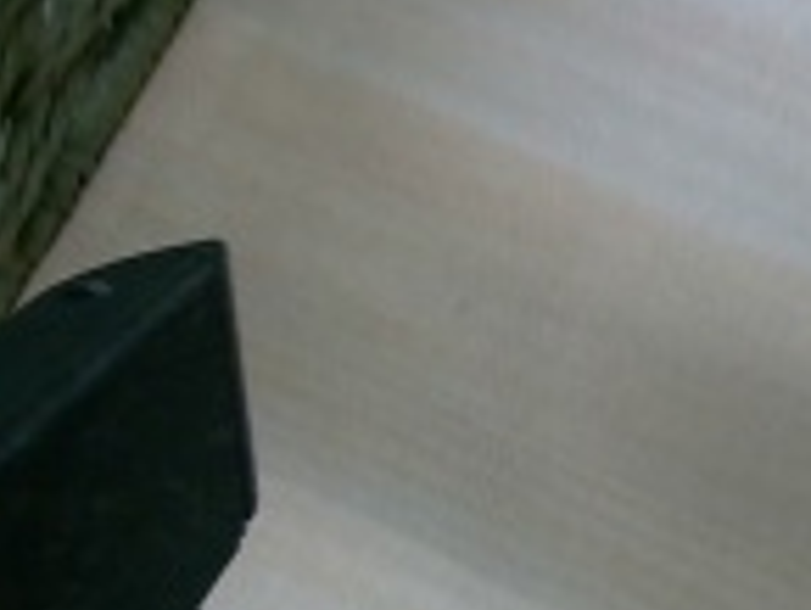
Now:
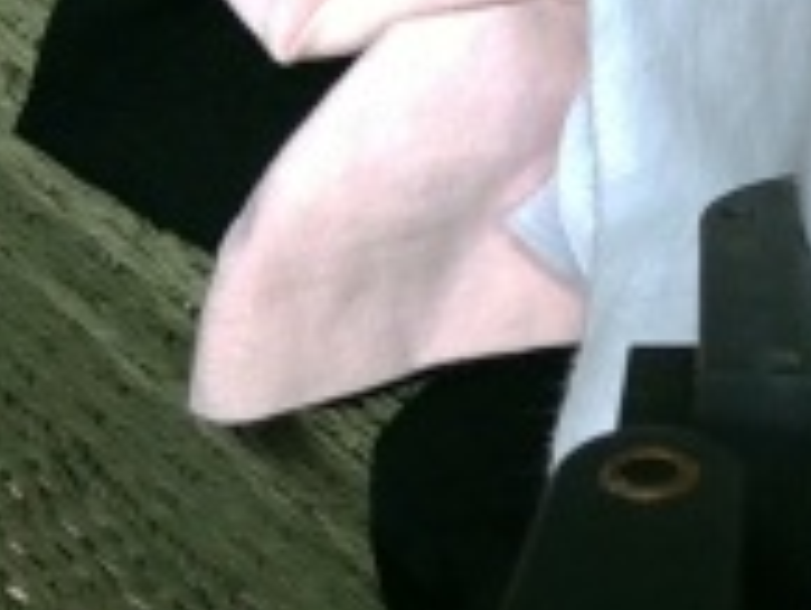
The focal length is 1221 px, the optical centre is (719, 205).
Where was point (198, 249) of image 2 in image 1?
out of view
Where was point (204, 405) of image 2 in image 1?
out of view
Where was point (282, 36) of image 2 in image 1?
out of view
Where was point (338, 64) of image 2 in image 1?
out of view
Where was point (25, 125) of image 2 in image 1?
out of view
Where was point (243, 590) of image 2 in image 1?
out of view
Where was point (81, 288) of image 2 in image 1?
out of view
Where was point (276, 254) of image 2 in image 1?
out of view
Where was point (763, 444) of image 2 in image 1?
on the gripper
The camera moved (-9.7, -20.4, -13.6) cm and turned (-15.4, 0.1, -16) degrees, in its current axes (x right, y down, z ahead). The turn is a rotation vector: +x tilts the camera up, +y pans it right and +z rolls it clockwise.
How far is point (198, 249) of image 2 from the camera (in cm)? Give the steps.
Same point in image 1: out of view, so can't triangulate
Estimated depth ~ 28.8 cm
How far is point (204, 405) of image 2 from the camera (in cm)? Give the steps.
Same point in image 1: out of view, so can't triangulate
Estimated depth ~ 25.8 cm
